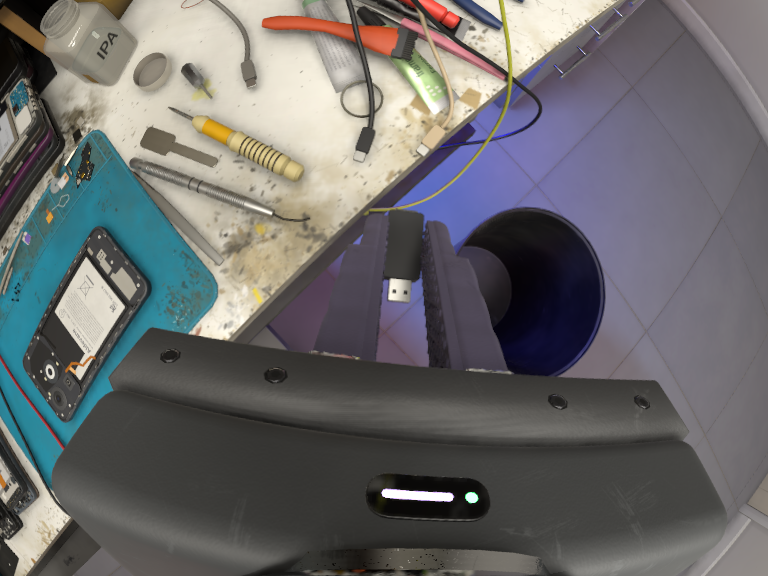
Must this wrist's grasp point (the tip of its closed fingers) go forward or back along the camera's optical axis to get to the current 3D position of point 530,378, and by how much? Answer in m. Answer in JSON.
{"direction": "back", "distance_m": 0.126}

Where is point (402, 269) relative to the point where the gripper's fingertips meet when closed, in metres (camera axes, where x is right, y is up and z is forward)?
(-0.001, -0.017, -0.002)

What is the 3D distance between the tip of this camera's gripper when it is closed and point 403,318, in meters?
0.822

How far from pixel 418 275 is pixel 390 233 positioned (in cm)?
2.7

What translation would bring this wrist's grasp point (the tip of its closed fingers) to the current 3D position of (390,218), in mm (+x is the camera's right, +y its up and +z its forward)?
(-8, 11, 2)

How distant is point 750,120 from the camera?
3.490 ft

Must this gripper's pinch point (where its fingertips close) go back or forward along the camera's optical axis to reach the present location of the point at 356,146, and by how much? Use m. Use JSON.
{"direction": "forward", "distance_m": 0.042}

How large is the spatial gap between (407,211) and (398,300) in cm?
4.9

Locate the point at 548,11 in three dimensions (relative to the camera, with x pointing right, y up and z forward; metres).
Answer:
(0.145, 0.244, 0.257)

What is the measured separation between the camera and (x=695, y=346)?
3.476 ft

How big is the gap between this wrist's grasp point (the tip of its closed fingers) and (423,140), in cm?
8.7

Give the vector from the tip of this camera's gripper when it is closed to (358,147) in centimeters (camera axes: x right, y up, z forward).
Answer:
(-2.8, 6.8, 4.2)

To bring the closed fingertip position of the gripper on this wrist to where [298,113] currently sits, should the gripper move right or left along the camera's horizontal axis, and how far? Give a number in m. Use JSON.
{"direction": "left", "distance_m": 0.072}

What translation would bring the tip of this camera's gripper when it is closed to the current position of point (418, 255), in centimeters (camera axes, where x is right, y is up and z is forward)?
(0.7, -0.9, 0.0)

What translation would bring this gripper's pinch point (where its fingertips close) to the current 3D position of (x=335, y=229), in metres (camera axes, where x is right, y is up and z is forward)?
(-0.044, 0.012, 0.048)

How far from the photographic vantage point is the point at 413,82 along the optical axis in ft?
0.820

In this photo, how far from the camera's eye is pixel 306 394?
0.228ft

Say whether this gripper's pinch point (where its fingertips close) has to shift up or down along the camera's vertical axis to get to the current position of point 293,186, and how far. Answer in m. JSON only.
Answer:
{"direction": "up", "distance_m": 0.043}

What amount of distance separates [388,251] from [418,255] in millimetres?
16

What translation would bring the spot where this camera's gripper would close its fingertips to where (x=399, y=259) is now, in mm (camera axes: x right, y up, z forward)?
(-3, -12, -1)
